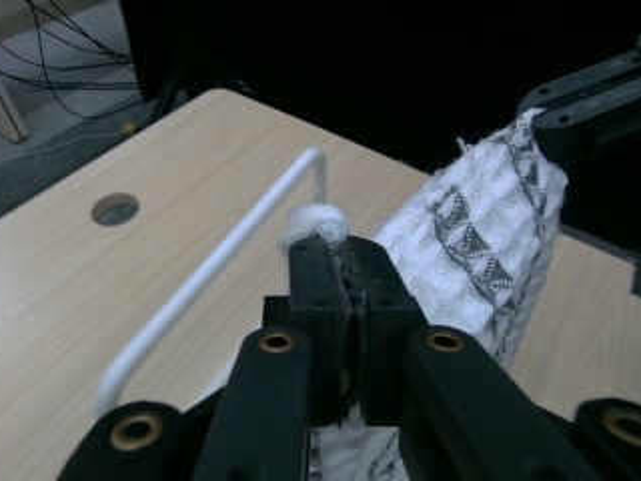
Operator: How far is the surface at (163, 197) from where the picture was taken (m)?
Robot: Depth: 0.461 m.
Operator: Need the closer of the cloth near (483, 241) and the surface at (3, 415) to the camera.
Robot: Closer: the cloth near (483, 241)
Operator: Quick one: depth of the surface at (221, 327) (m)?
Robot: Estimated at 0.363 m.
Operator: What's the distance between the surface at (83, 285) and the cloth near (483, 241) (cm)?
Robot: Close to 36.0 cm.
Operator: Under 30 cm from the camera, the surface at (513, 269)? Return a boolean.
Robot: True
